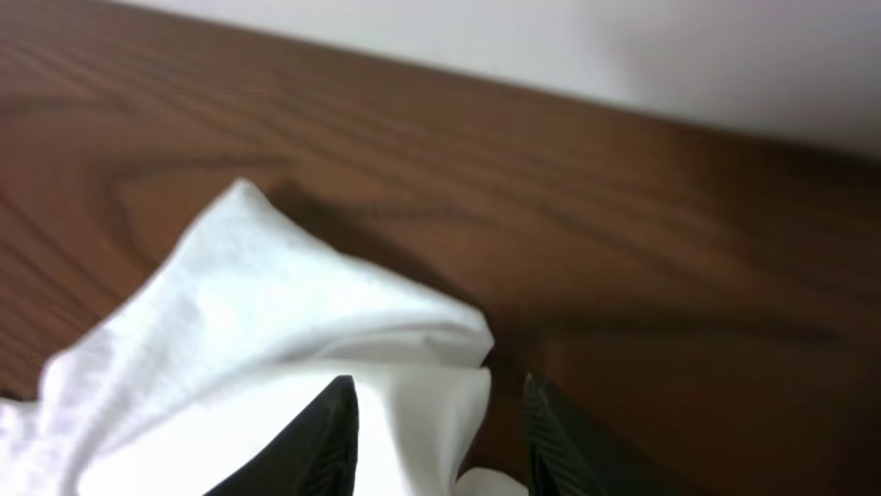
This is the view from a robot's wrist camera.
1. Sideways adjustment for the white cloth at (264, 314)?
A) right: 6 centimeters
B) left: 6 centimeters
B)
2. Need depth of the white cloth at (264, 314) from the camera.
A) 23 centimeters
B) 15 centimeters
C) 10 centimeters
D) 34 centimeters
B)
